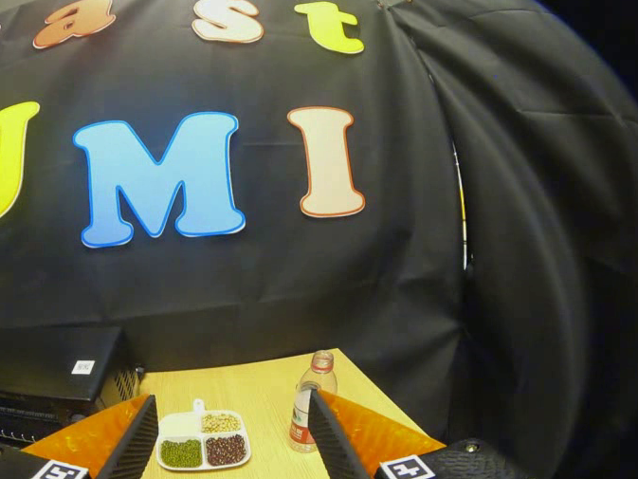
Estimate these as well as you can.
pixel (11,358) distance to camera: 249 millimeters
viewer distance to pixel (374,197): 691 millimeters
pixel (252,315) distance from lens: 615 millimeters
